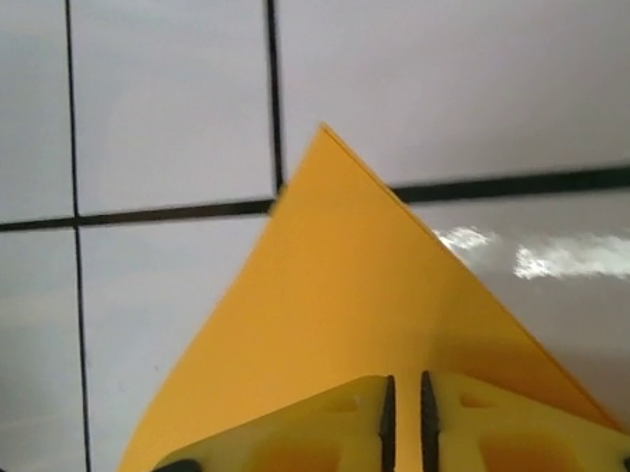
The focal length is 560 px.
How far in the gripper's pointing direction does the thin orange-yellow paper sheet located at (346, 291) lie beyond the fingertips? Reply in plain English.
The approach depth from the fingertips to the thin orange-yellow paper sheet located at (346, 291) is about 2 cm.
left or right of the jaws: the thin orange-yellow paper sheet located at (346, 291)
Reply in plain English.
Aligning the TCP with the thin orange-yellow paper sheet located at (346, 291) requires a shift to the left.
